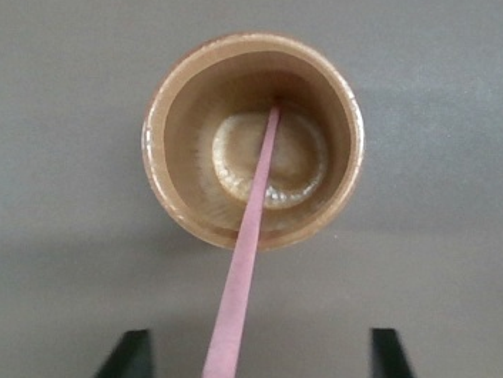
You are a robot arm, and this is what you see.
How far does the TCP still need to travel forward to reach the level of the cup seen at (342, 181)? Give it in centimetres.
4.3 centimetres
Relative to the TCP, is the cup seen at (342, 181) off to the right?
yes
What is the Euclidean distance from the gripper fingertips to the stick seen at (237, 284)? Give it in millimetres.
27 millimetres
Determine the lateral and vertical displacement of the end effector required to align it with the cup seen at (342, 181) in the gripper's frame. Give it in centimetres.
right: 2.8 centimetres, then up: 4.4 centimetres
